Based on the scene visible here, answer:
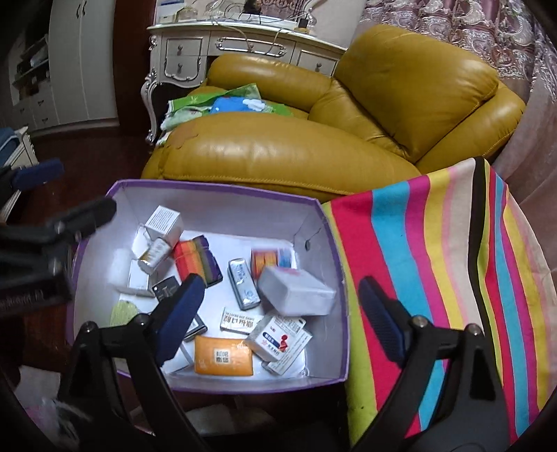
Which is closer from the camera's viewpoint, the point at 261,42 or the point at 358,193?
the point at 358,193

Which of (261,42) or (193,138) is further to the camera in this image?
(261,42)

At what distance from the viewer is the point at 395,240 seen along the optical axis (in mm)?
297

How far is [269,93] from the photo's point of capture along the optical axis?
833 mm

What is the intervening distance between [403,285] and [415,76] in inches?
21.42

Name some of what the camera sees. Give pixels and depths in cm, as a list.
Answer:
- striped cloth [435, 261]: 29.4 cm
- white dressing table [244, 45]: 86.0 cm
- purple-rimmed box [216, 190]: 26.6 cm
- small silvery packet [244, 283]: 29.6 cm
- mustard leather armchair [313, 146]: 32.1 cm

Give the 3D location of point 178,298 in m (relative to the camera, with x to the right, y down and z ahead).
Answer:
(-0.048, 0.035, 0.087)

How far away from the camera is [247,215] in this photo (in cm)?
31.2

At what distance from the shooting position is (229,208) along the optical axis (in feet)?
0.98

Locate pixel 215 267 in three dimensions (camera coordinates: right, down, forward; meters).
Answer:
(-0.096, 0.066, 0.298)

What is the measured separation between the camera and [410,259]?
0.28 m

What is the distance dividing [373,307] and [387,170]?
1.109 feet

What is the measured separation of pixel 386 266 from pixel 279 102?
0.88 meters

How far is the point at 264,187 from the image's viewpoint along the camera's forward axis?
0.29 m

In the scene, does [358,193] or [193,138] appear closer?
[193,138]

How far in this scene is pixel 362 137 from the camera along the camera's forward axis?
60.2 centimetres

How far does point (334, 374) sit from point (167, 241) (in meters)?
0.27

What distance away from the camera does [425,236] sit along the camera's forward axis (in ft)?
1.02
